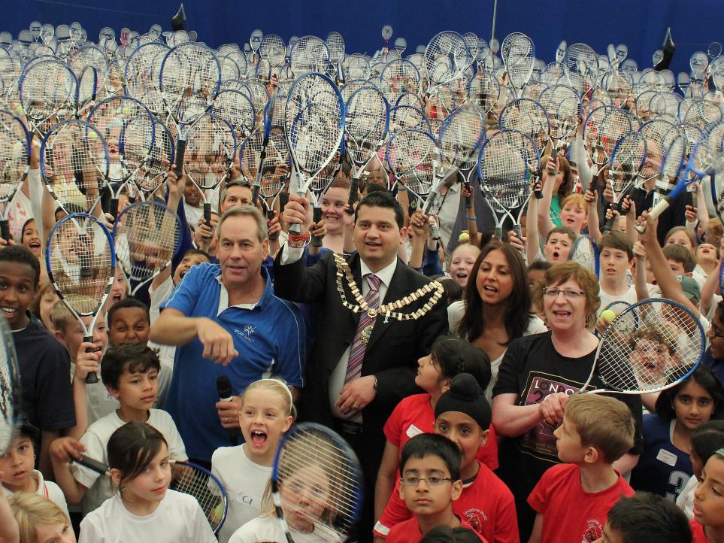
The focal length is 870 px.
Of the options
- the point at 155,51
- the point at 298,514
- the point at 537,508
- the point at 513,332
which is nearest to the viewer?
the point at 298,514

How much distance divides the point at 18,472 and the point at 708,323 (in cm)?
376

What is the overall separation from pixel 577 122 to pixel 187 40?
735 centimetres

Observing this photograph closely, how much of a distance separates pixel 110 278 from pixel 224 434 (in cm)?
96

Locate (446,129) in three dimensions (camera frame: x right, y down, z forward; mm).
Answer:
(676, -1132, 6962)

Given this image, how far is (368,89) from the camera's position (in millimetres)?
9030

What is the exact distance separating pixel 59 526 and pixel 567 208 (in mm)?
4921

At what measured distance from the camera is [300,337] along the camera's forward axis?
4.42m

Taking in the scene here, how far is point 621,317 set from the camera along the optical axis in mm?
4083

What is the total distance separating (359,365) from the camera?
14.2ft

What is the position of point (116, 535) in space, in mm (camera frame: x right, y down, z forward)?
(-988, 1062, 3455)

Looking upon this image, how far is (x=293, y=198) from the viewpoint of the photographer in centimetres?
420

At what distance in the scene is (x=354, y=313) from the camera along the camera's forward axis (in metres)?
4.36

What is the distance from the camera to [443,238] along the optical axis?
7.63 metres

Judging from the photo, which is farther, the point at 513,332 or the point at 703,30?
the point at 703,30

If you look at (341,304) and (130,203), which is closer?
(341,304)

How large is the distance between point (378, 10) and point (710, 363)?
20.5 m

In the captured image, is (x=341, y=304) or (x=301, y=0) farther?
(x=301, y=0)

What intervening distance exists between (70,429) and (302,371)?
1.16 m

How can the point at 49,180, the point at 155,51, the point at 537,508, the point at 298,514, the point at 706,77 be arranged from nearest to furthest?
the point at 298,514
the point at 537,508
the point at 49,180
the point at 155,51
the point at 706,77

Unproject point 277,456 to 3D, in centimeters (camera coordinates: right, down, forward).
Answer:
(-29, 64, 299)

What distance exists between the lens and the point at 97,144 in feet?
20.4

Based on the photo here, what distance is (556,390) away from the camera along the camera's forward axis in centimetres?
395
